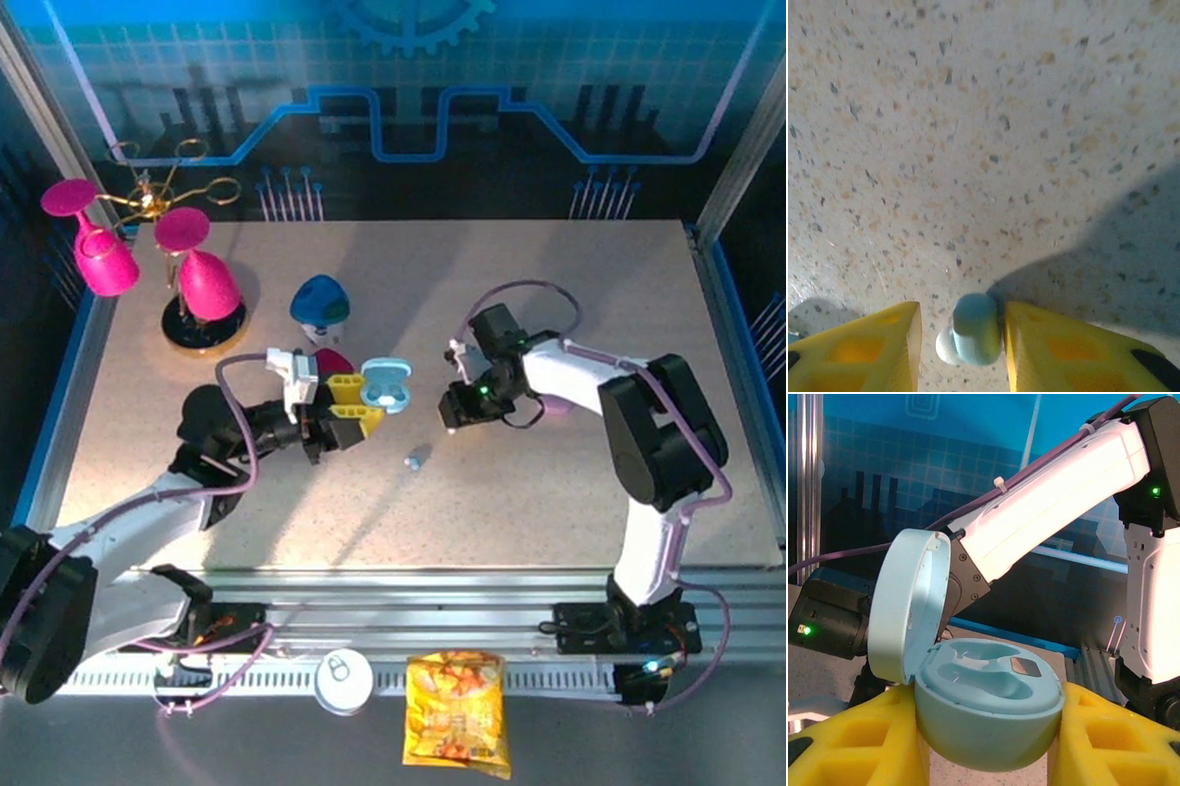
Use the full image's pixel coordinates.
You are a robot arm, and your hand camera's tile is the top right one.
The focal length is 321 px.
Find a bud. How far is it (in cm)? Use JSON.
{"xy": [975, 327], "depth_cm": 9.1}
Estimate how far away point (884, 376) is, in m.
0.056
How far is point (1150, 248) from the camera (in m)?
0.080
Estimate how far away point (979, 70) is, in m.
0.090
